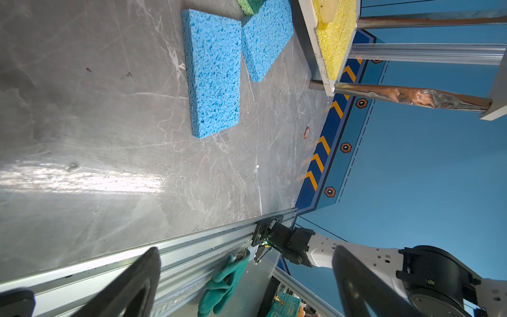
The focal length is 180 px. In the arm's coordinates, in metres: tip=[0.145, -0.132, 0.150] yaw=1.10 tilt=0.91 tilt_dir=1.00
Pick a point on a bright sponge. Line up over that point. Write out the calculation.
Bright sponge: pixel (212, 33)
Going straight down, the gripper lands at: (124, 161)
Gap right in the picture ≈ 0.114 m
Gap up in the picture ≈ 0.098 m
Picture right, in the arm's axes = (cos(yaw), sin(yaw)) = (cos(1.10), sin(1.10)) = (0.454, 0.891)
Picture up, in the arm's axes = (-sin(yaw), cos(yaw)) = (-0.891, 0.454)
Move = gap right × picture right + gap up × picture up = 0.114 × (0.454, 0.891) + 0.098 × (-0.891, 0.454) = (-0.036, 0.146) m
New position = tip + move = (0.145, -0.132) + (-0.036, 0.146) = (0.109, 0.014) m
Distance to move = √((-0.036)² + 0.146²) = 0.150 m
Lined up to begin with (within 0.02 m)? 0.150 ≥ 0.02, so no
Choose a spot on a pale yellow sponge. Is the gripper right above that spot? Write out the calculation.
Pale yellow sponge: pixel (335, 33)
Going straight down, the gripper lands at: (124, 161)
Gap right in the picture ≈ 0.326 m
Gap up in the picture ≈ 0.103 m
Picture right, in the arm's axes = (cos(yaw), sin(yaw)) = (cos(1.10), sin(1.10)) = (0.454, 0.891)
Picture up, in the arm's axes = (-sin(yaw), cos(yaw)) = (-0.891, 0.454)
Move = gap right × picture right + gap up × picture up = 0.326 × (0.454, 0.891) + 0.103 × (-0.891, 0.454) = (0.056, 0.337) m
New position = tip + move = (0.145, -0.132) + (0.056, 0.337) = (0.201, 0.205) m
Distance to move = √(0.056² + 0.337²) = 0.342 m
Lined up (within 0.02 m)? 0.342 ≥ 0.02, so no
